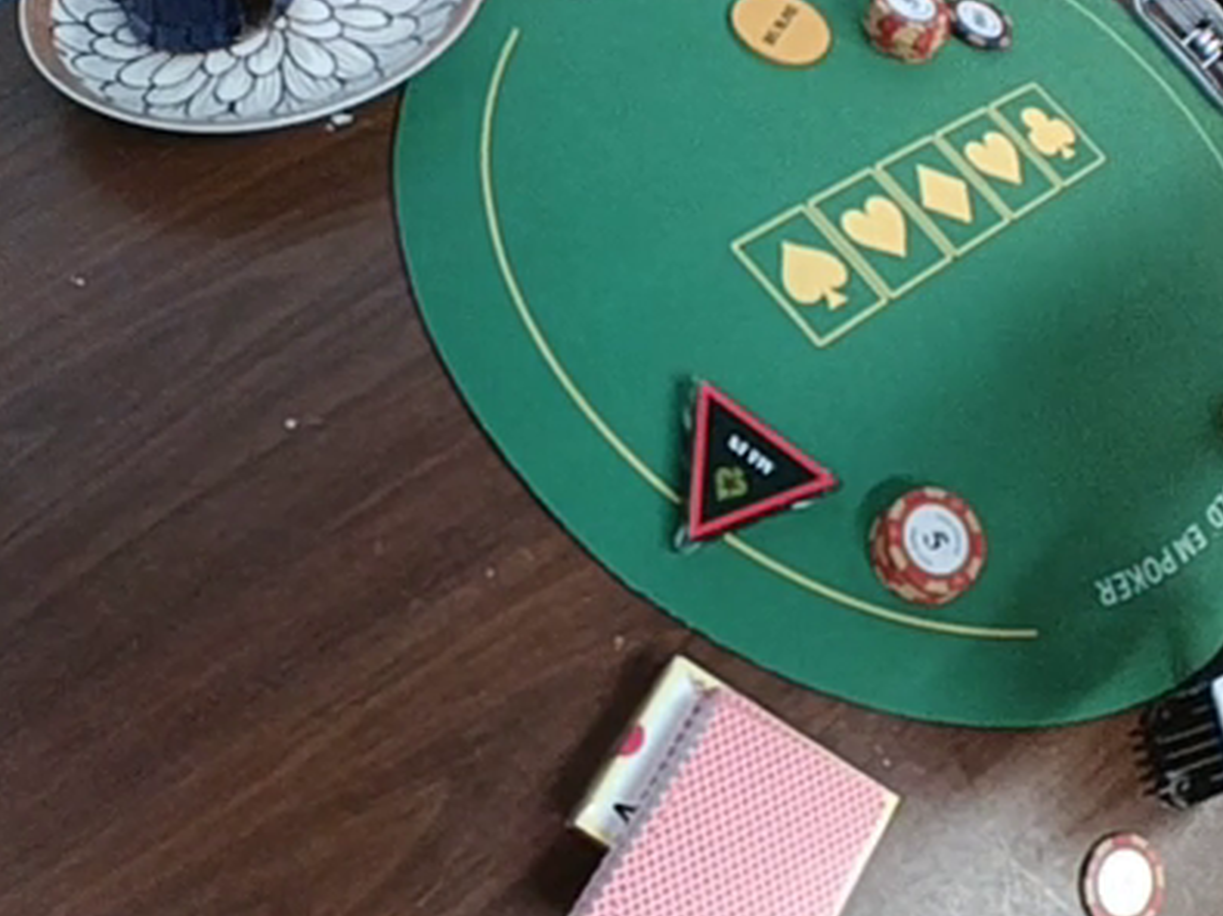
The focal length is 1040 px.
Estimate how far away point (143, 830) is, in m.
0.31
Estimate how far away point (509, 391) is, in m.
0.37
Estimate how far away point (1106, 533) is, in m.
0.41
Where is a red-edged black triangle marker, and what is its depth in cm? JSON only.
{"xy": [750, 471], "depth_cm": 37.1}
